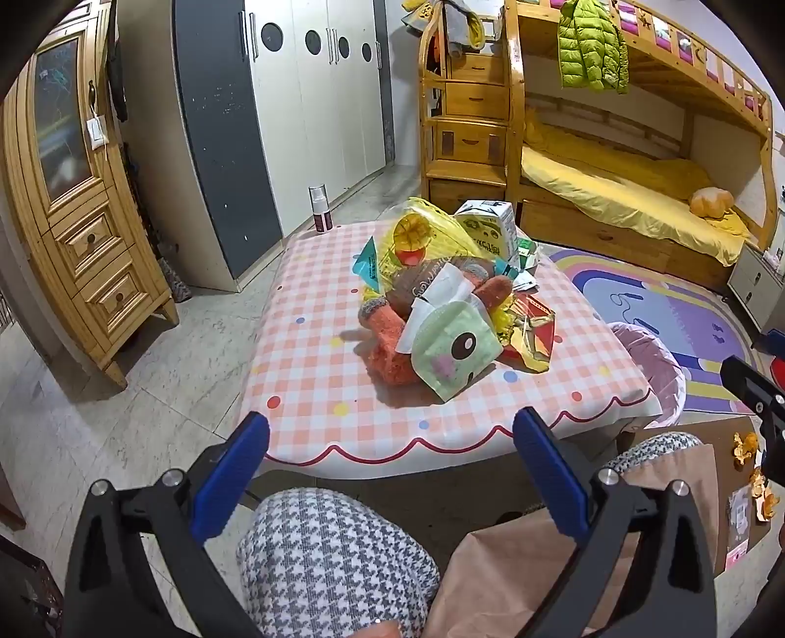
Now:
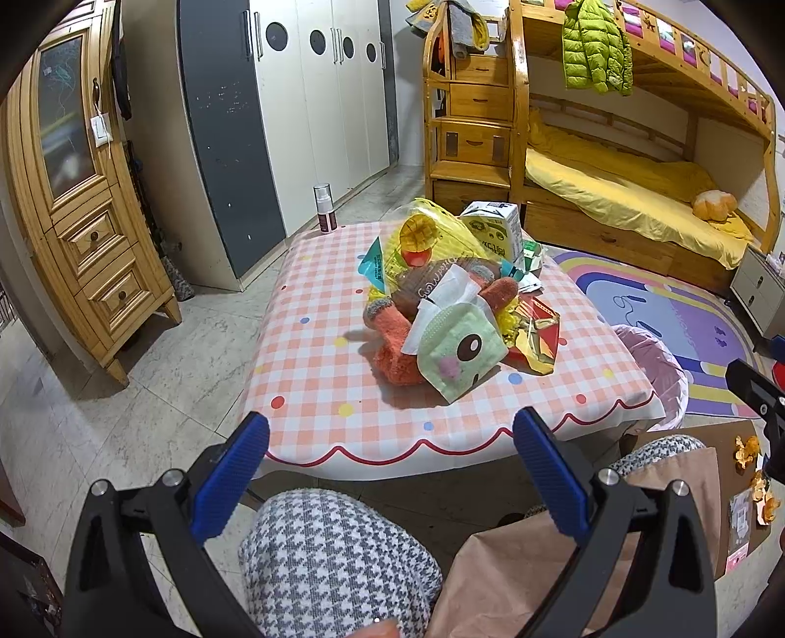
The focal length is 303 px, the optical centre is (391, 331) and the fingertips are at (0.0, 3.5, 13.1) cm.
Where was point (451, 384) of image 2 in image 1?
[446, 383]
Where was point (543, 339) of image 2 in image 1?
[538, 337]
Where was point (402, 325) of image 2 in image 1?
[396, 324]
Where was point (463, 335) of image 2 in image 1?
[458, 333]
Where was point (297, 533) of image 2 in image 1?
[293, 532]
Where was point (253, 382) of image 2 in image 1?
[250, 382]
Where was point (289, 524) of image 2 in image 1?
[285, 523]
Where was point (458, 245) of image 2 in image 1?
[453, 244]
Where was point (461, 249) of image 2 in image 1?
[455, 247]
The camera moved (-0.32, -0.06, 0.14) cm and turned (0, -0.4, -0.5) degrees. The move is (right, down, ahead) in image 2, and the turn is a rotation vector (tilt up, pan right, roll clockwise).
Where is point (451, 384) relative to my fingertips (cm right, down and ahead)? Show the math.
Same point in image 1: (446, 383)
Lens distortion: small
Corrected for the turn = (446, 383) rotated by (0, 0.4, 0.5) degrees = (448, 384)
Parallax in x = 448 - 451 = -3 px, too small to triangulate
Depth: about 25.8 cm
Right of the camera = (x - centre x) * depth / focal length = (451 - 391) * 25.8 / 303 = 5.1 cm
Down from the camera = (y - centre y) * depth / focal length = (384 - 331) * 25.8 / 303 = 4.5 cm
From the fingertips = (right, down, depth) - fingertips = (5.1, 4.5, 25.8) - (0.0, 3.5, 13.1) = (5.1, 1.0, 12.7) cm
Between the fingers? no
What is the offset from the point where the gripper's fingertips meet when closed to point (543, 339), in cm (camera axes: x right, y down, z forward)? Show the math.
Same point in image 1: (538, 337)
Lens distortion: small
Corrected for the turn = (538, 337) rotated by (0, 0.4, 0.5) degrees = (541, 338)
Parallax in x = 541 - 543 = -2 px, too small to triangulate
Depth: about 29.1 cm
Right of the camera: about 16.0 cm
Down from the camera: about 0.8 cm
From the fingertips = (right, down, depth) - fingertips = (16.0, 0.8, 29.1) - (0.0, 3.5, 13.1) = (16.0, -2.7, 16.0) cm
Between the fingers? no
